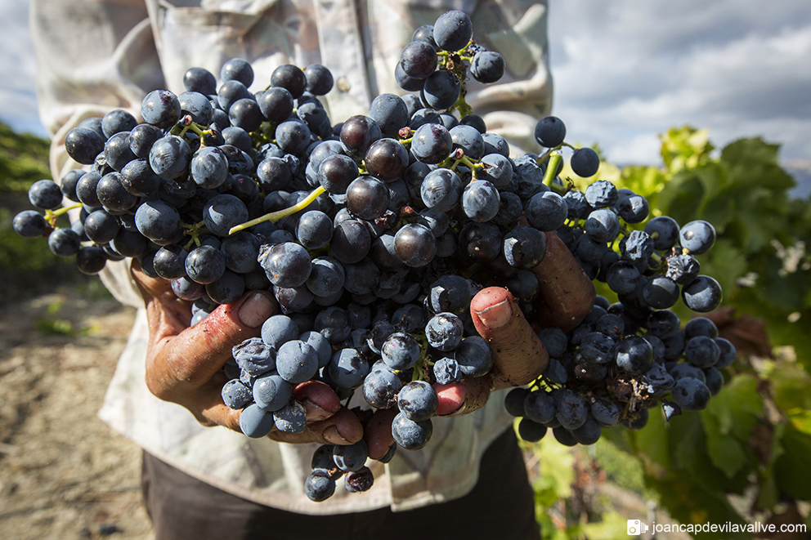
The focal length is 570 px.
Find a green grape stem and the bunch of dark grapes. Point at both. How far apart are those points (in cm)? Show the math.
Green grape stem: pixel (280, 212), depth ≈ 25.7 cm
Bunch of dark grapes: pixel (386, 246), depth ≈ 26.1 cm
Difference in the image plane ≈ 5.0 cm
Depth difference = 26.1 - 25.7 = 0.4 cm
Total distance = √(difference in the image plane² + depth difference²) = √(5.0² + 0.4²) = 5.0 cm
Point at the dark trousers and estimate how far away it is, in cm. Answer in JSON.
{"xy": [259, 520], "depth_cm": 46.0}
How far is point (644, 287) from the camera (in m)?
0.299
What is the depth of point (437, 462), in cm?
46.2
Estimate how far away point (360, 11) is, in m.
0.478
